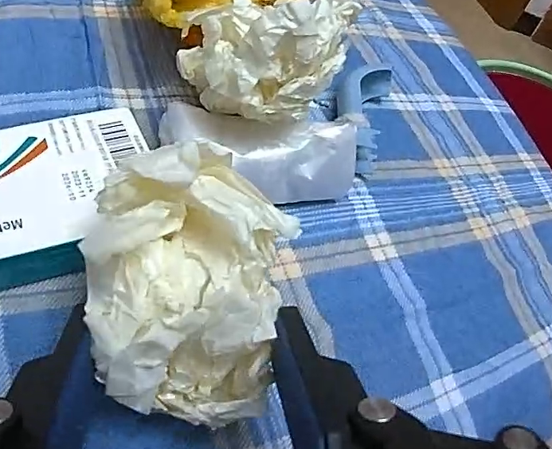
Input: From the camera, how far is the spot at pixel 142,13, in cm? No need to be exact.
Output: Around 23 cm.
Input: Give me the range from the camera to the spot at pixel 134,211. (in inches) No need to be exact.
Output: Around 4 in.
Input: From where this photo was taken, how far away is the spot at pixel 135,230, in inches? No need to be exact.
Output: Around 4 in.
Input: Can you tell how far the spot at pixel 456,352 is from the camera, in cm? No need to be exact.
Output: Around 19 cm.
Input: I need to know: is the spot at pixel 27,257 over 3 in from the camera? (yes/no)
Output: Yes.
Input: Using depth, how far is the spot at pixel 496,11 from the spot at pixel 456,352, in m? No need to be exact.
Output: Around 2.49 m.
